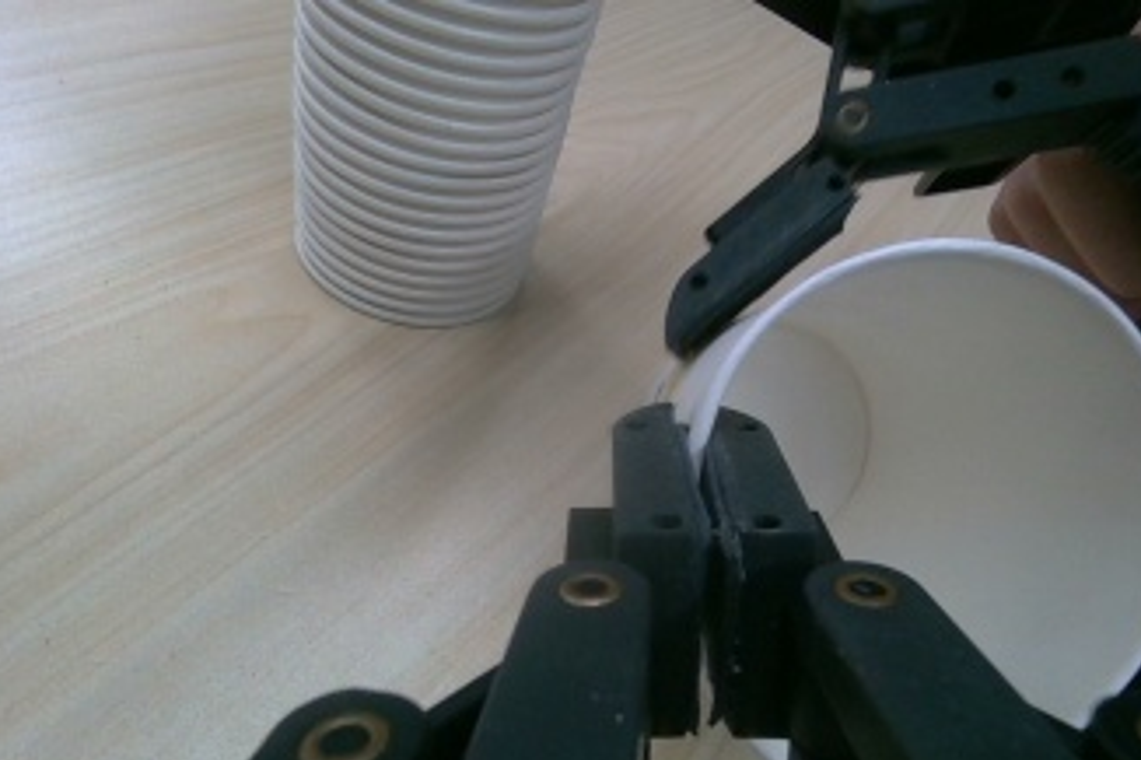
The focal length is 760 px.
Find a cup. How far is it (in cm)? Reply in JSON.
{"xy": [435, 82], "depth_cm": 17.3}
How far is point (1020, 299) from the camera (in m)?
0.099
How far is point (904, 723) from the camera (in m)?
0.053
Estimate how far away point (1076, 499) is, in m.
0.097
